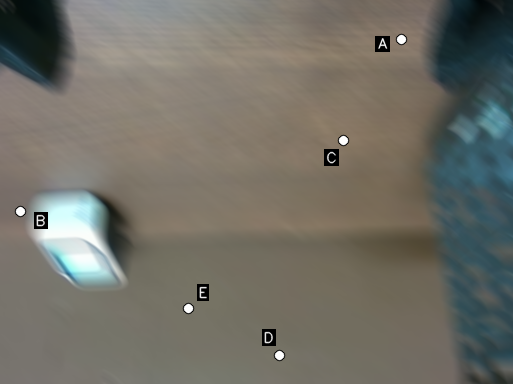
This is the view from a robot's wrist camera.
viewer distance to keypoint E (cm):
57.4
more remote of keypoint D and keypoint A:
keypoint D
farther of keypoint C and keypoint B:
keypoint B
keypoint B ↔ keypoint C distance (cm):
47.9
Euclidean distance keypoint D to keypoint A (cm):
46.9
